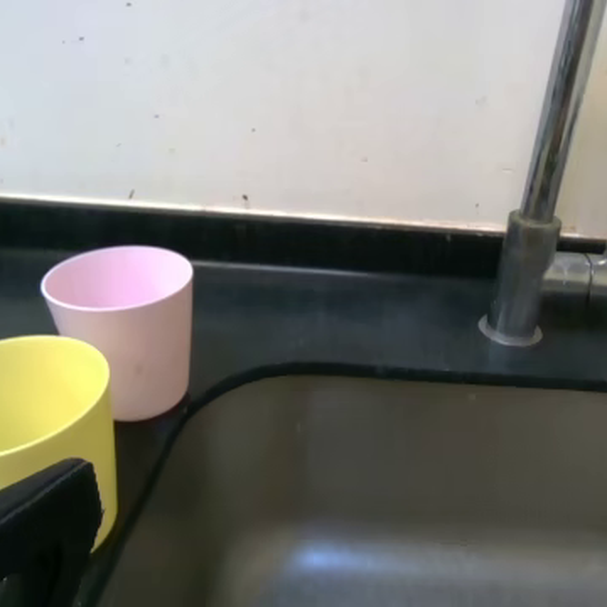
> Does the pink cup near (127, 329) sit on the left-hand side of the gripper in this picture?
Yep
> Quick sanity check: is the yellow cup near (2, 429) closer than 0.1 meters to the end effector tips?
Nope
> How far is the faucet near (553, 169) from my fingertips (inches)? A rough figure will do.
Close to 13 inches.
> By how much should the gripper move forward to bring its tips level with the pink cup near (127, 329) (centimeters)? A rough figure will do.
Approx. 17 centimeters.
